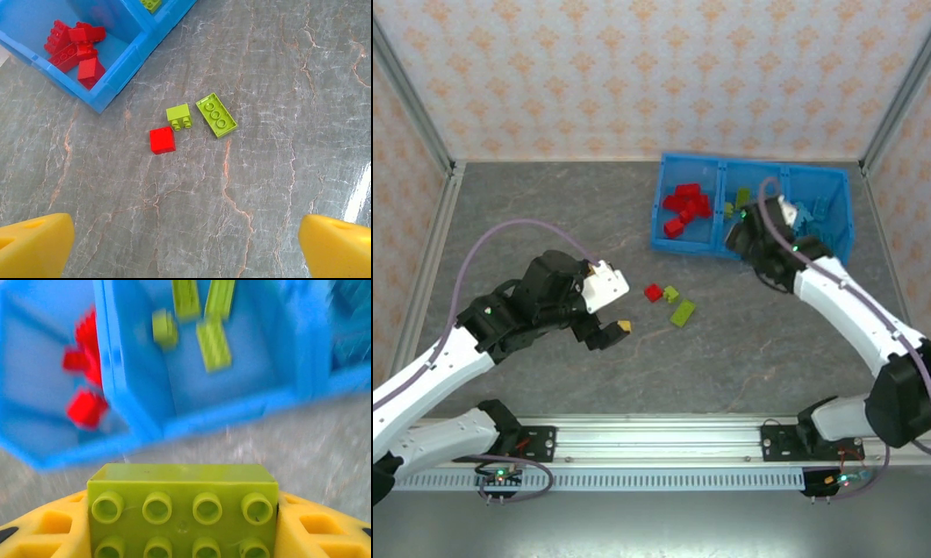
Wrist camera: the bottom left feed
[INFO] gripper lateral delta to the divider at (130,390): left 1.9 inches
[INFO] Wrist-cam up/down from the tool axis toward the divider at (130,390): up
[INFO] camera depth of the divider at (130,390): 7.4 inches
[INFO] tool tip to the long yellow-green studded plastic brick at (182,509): 0.9 inches
